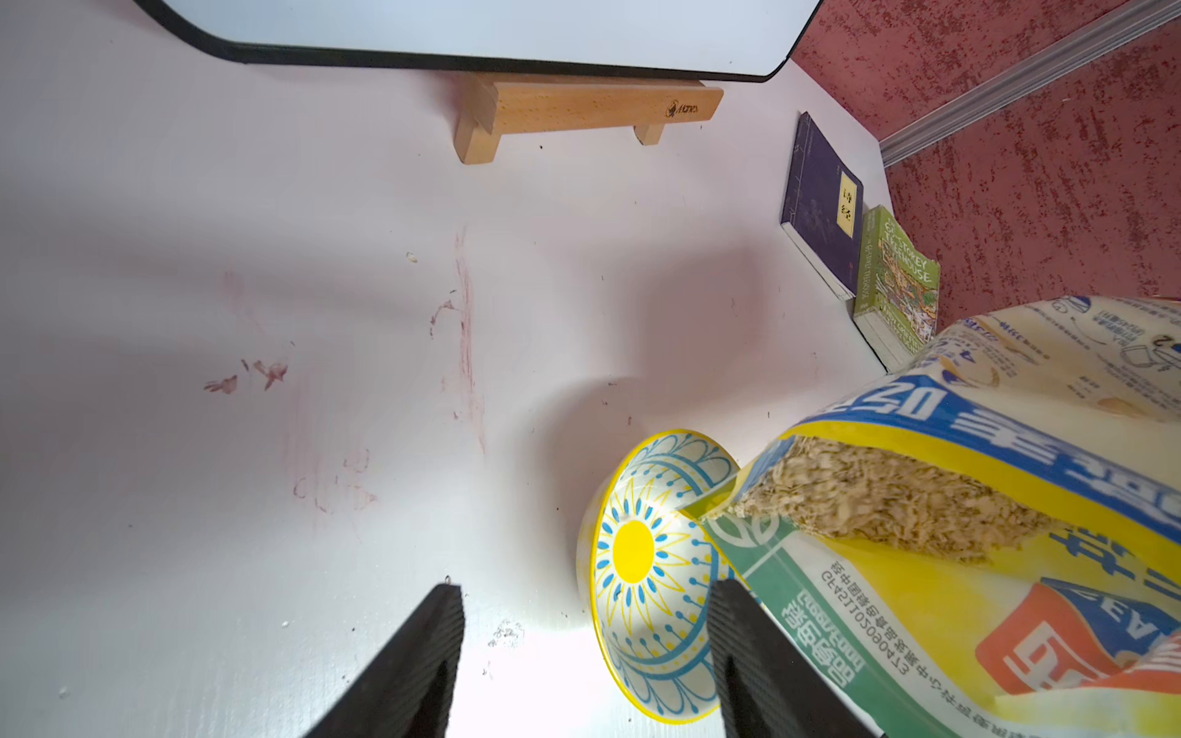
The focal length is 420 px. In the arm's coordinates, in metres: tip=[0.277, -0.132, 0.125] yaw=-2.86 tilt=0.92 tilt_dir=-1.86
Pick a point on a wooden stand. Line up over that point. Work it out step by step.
Wooden stand: at (510, 103)
Going straight down, the gripper lands at: (435, 543)
Error right in the image ≈ -0.002 m
Error up in the image ≈ 0.177 m
Image right, in the arm's axes = (cos(yaw), sin(yaw)) = (cos(-2.86), sin(-2.86)) = (-0.961, -0.278)
Image up, in the arm's axes = (-sin(yaw), cos(yaw)) = (0.278, -0.961)
Move = error right × image right + error up × image up = -0.002 × (-0.961, -0.278) + 0.177 × (0.278, -0.961) = (0.051, -0.170) m
Goal = tip + move = (0.277, -0.132) + (0.051, -0.170) = (0.328, -0.302) m
Length of the move = √(0.051² + (-0.170)²) = 0.177 m
Already lined up (within 0.02 m)? 0.177 ≥ 0.02, so no
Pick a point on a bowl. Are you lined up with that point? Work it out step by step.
Bowl: at (649, 562)
Going straight down, the gripper lands at: (435, 543)
Error right in the image ≈ 0.120 m
Error up in the image ≈ -0.017 m
Image right, in the arm's axes = (cos(yaw), sin(yaw)) = (cos(-2.86), sin(-2.86)) = (-0.961, -0.278)
Image up, in the arm's axes = (-sin(yaw), cos(yaw)) = (0.278, -0.961)
Move = error right × image right + error up × image up = 0.120 × (-0.961, -0.278) + (-0.017) × (0.278, -0.961) = (-0.120, -0.017) m
Goal = tip + move = (0.277, -0.132) + (-0.120, -0.017) = (0.157, -0.149) m
Length of the move = √((-0.120)² + (-0.017)²) = 0.121 m
Lined up (within 0.02 m)? 0.121 ≥ 0.02, so no
